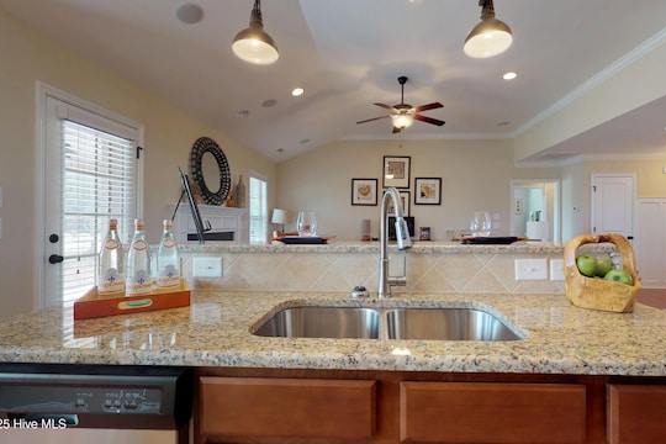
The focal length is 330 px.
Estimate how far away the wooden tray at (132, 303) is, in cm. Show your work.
Endpoints: (72, 305), (191, 292)
Real size ≈ 35.1 cm
Size in the image = √((191 - 72)² + (305 - 292)²) = 120 px
Distance = focal length × real size / size in the image = 330 × 35.1 / 120 = 96.5 cm
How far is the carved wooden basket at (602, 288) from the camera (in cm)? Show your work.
Endpoints: (603, 232), (603, 311)
Real size ≈ 24.7 cm
Size in the image = 311 - 232 = 79 px
Distance = focal length × real size / size in the image = 330 × 24.7 / 79 = 103.2 cm
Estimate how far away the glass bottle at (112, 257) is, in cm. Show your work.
Endpoints: (110, 219), (113, 294)
Real size ≈ 23.0 cm
Size in the image = √((113 - 110)² + (294 - 219)²) = 75 px
Distance = focal length × real size / size in the image = 330 × 23.0 / 75 = 101.2 cm
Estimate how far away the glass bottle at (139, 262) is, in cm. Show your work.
Endpoints: (138, 220), (138, 294)
Real size ≈ 23.2 cm
Size in the image = 294 - 220 = 74 px
Distance = focal length × real size / size in the image = 330 × 23.2 / 74 = 103.5 cm
